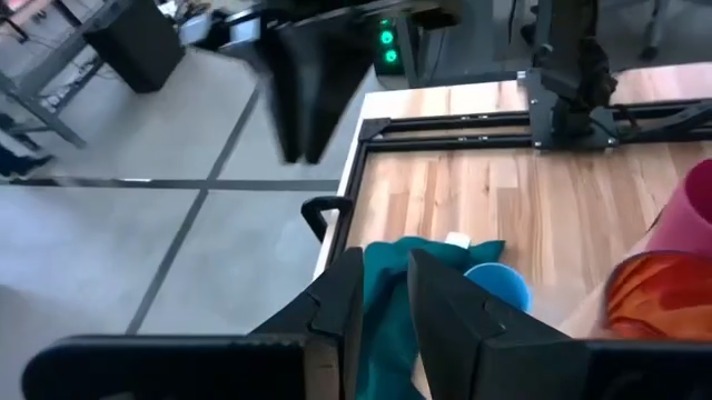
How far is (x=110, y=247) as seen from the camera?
82.96 inches

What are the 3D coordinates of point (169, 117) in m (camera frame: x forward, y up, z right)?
(2.824, 0.680, -1.488)

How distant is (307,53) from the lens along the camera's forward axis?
0.23m

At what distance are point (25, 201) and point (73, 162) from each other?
0.42 meters

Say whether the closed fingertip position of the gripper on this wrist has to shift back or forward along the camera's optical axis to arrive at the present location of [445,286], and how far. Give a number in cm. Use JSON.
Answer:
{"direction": "back", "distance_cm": 3.2}

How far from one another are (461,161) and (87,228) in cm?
251.8

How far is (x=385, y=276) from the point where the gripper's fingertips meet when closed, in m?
0.37

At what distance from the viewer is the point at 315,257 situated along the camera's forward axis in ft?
5.51

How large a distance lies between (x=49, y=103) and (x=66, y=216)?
3.932 feet

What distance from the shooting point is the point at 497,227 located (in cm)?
56.3

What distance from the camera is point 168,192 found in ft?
7.43

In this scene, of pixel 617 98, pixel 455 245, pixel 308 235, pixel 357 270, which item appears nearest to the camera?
pixel 357 270

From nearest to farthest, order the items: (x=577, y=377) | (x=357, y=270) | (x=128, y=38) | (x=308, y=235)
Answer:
(x=577, y=377) → (x=357, y=270) → (x=308, y=235) → (x=128, y=38)

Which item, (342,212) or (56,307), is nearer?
(342,212)

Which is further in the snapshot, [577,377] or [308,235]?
[308,235]

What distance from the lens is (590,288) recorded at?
18.78 inches

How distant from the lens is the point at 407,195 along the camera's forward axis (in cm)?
64.6

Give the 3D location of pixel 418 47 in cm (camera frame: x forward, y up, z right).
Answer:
(189.6, 82.5, 32.0)

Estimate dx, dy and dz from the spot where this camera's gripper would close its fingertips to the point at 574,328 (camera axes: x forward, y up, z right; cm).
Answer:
(21.4, -9.4, 18.6)

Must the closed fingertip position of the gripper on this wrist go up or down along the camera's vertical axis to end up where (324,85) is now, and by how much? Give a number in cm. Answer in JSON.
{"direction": "up", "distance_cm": 9.7}

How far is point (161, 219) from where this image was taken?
83.81 inches

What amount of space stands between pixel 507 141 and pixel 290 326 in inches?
25.93

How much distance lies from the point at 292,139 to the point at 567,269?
44.1 centimetres

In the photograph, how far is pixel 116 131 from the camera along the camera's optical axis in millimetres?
2911

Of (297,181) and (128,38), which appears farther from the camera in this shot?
(128,38)

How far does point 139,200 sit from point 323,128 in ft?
8.12

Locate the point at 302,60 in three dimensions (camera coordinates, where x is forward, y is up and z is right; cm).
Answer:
(23.3, 9.3, -3.6)
